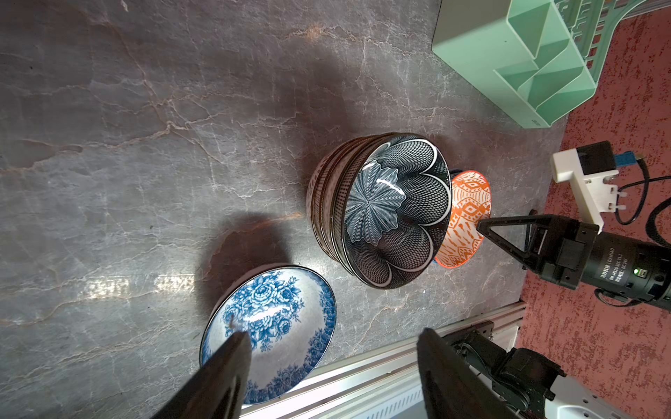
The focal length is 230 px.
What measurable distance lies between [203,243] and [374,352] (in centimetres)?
29.7

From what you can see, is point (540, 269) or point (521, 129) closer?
point (540, 269)

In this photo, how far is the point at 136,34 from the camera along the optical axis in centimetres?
16.1

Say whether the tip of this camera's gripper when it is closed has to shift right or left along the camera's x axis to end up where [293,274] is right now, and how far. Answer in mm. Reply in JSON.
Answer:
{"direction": "left", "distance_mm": 39}

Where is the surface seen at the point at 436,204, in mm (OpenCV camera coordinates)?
(94, -3, 213)

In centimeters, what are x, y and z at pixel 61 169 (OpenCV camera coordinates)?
(-17.9, -2.4, 15.5)

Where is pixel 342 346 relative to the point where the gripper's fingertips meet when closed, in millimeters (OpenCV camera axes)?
(14, 129, 230)

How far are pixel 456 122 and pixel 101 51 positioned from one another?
0.405 m

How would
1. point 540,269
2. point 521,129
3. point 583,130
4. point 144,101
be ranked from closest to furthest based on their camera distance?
point 144,101
point 540,269
point 521,129
point 583,130

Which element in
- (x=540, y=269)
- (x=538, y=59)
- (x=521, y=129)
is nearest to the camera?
(x=540, y=269)

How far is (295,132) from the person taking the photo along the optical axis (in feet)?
0.767

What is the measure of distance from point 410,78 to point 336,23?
0.386ft

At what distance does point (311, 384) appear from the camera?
12.05 inches

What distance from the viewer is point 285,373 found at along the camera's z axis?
0.226 metres

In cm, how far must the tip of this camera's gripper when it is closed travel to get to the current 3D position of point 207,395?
4.6

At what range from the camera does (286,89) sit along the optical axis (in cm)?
22.1

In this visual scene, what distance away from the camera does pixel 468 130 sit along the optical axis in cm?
38.6

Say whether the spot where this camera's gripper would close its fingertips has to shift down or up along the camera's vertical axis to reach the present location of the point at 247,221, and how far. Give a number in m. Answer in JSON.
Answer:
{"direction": "up", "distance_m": 0.038}

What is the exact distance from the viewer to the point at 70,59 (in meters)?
0.148

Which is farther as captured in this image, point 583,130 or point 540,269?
point 583,130

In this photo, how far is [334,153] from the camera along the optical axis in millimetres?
194

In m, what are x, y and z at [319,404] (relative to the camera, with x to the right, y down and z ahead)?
(-0.018, 0.249, 0.318)

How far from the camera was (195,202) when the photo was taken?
0.199 metres

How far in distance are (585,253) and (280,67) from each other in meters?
0.338

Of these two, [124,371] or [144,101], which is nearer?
[144,101]

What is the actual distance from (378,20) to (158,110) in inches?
9.29

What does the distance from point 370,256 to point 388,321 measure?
0.208 metres
